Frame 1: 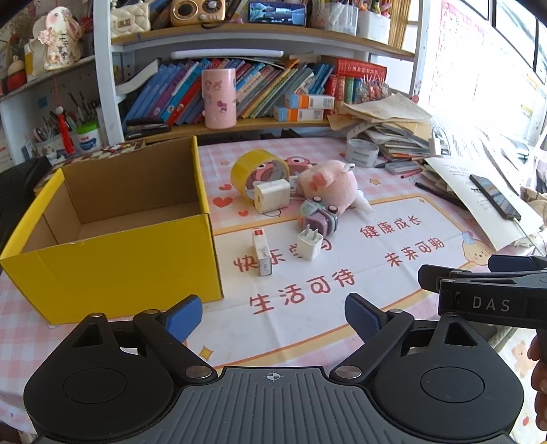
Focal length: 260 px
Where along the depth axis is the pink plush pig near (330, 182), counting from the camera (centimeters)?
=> The distance from the camera to the pink plush pig near (330, 182) is 36 cm.
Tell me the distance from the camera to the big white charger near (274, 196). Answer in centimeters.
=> Looking through the camera, the big white charger near (274, 196) is about 39 cm away.
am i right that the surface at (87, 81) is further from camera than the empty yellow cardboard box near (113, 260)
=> Yes
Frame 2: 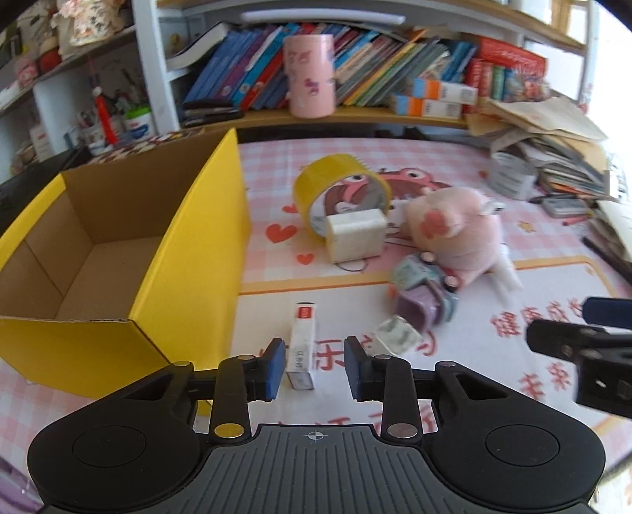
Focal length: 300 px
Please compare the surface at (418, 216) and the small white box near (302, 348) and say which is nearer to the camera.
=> Between the small white box near (302, 348) and the surface at (418, 216), the nearer to the camera turns out to be the small white box near (302, 348).
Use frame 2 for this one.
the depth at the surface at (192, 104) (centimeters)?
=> In camera coordinates, the surface at (192, 104) has a depth of 49 cm.
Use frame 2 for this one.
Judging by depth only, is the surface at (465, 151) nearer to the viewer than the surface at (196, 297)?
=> No
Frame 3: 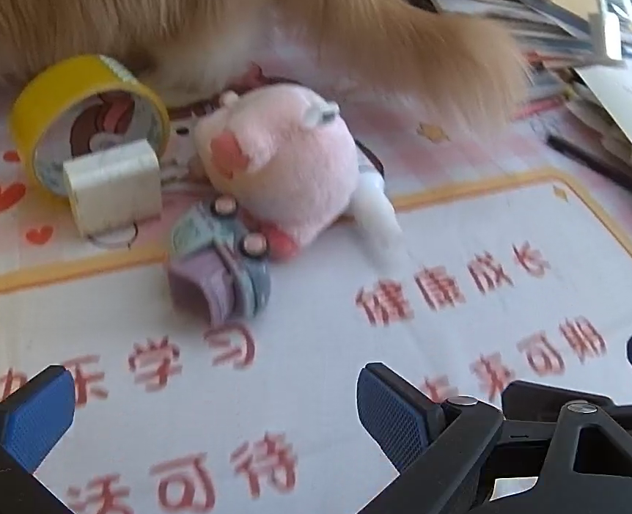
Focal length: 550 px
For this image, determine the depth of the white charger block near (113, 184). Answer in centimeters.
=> The image puts the white charger block near (113, 184) at a depth of 28 cm.
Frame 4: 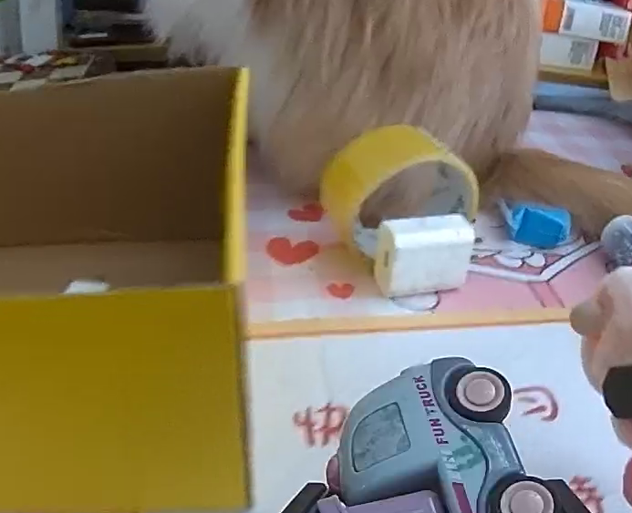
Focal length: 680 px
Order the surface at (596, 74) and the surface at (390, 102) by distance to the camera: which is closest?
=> Of the surface at (596, 74) and the surface at (390, 102), the one in front from the camera's view is the surface at (390, 102).
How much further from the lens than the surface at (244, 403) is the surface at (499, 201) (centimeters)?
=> Along the optical axis, the surface at (499, 201) is offset behind the surface at (244, 403) by 25 cm.
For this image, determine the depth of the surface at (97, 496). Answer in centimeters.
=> Measured from the camera, the surface at (97, 496) is 26 cm away.
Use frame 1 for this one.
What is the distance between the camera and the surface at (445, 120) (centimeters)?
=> The distance between the lens and the surface at (445, 120) is 98 cm.
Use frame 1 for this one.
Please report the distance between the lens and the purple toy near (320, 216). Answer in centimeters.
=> The purple toy near (320, 216) lies at roughly 34 cm from the camera.
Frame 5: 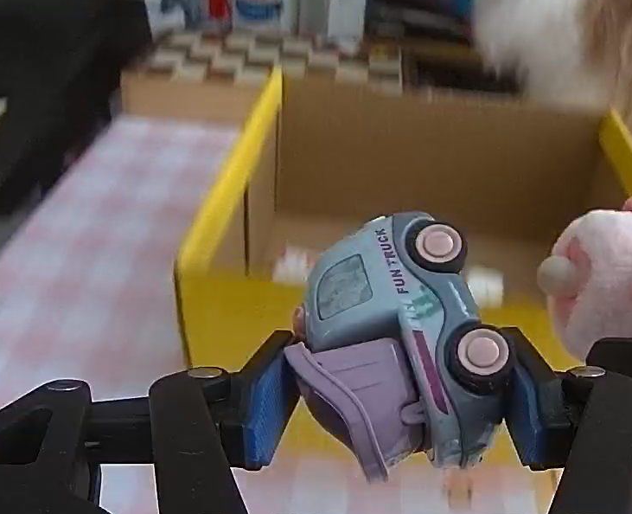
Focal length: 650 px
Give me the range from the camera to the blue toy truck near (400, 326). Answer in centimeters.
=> The blue toy truck near (400, 326) lies at roughly 13 cm from the camera.
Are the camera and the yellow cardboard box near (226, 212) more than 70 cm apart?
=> No
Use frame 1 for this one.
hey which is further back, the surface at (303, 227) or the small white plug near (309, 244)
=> Checking the surface at (303, 227) against the small white plug near (309, 244), the farther from the camera turns out to be the surface at (303, 227).
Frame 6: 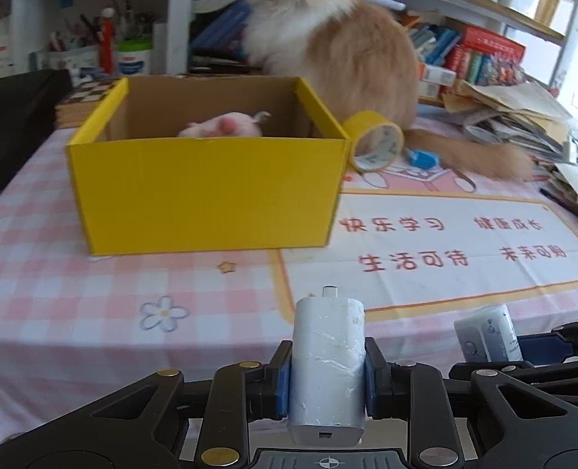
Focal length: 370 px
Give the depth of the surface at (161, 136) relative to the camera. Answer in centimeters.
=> The surface at (161, 136) is at a depth of 47 cm.
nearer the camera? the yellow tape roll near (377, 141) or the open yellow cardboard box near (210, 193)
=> In the depth comparison of the yellow tape roll near (377, 141) and the open yellow cardboard box near (210, 193), the closer one is the open yellow cardboard box.
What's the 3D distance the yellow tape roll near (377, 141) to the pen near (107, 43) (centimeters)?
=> The vector from the yellow tape roll near (377, 141) to the pen near (107, 43) has a length of 56 cm.
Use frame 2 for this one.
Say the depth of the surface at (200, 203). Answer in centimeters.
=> In camera coordinates, the surface at (200, 203) has a depth of 17 cm.
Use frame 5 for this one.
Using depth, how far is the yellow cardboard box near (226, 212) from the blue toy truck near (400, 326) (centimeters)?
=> The straight-line distance between the yellow cardboard box near (226, 212) and the blue toy truck near (400, 326) is 20 cm.
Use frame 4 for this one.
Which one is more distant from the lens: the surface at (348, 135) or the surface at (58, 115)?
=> Comparing the surface at (348, 135) with the surface at (58, 115), the object at greater depth is the surface at (348, 135).
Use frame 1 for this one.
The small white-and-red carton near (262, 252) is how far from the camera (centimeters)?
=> Relative to the camera, the small white-and-red carton near (262, 252) sits at a depth of 29 cm.
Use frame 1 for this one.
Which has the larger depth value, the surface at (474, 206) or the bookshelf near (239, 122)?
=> Out of the surface at (474, 206) and the bookshelf near (239, 122), the one further from the camera is the bookshelf near (239, 122).
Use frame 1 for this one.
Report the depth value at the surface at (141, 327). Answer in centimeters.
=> The distance from the camera to the surface at (141, 327) comes out to 8 cm.
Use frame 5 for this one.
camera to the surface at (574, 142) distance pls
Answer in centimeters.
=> The image puts the surface at (574, 142) at a depth of 41 cm.
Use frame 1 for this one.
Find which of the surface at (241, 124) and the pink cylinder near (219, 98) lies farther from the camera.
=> Between the pink cylinder near (219, 98) and the surface at (241, 124), the one that lies farther from the camera is the surface at (241, 124).
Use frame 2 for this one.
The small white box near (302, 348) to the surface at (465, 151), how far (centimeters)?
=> Measured point to point, the small white box near (302, 348) and the surface at (465, 151) are 51 cm apart.
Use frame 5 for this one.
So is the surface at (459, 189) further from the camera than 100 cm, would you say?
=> No
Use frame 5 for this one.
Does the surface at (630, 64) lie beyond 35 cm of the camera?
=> Yes
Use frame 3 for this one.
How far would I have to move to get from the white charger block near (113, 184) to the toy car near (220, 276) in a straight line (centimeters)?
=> In the real scene, the white charger block near (113, 184) and the toy car near (220, 276) are separated by 9 cm, point to point.
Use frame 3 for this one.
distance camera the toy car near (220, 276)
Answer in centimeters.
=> The toy car near (220, 276) has a depth from the camera of 24 cm.
